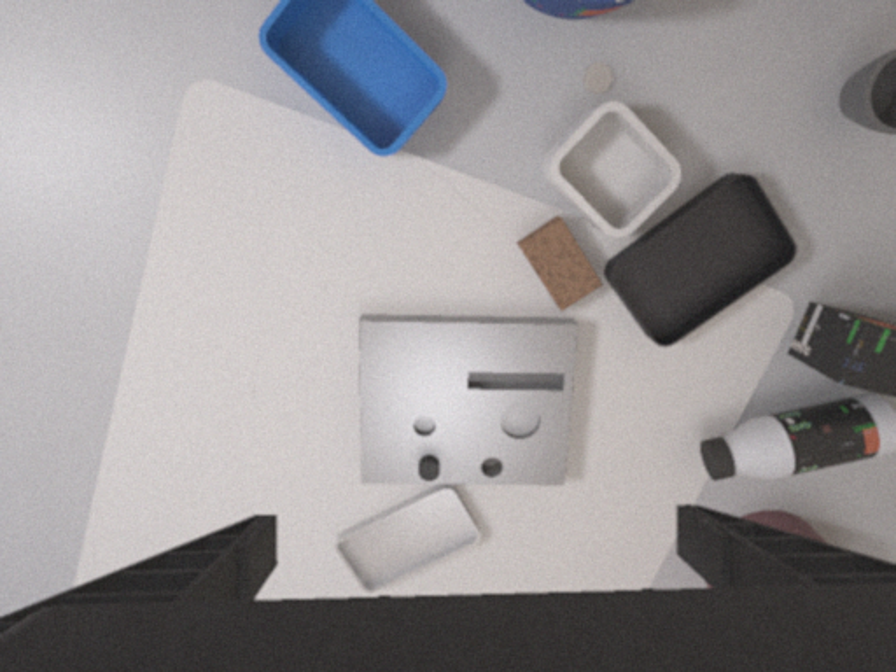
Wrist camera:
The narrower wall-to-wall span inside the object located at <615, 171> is 5.0cm.
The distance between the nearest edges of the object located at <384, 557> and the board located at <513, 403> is 0.8cm.
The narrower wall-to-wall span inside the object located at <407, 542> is 5.1cm.
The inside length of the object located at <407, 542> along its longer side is 10.1cm.
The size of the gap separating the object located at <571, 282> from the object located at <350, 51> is 9.9cm.
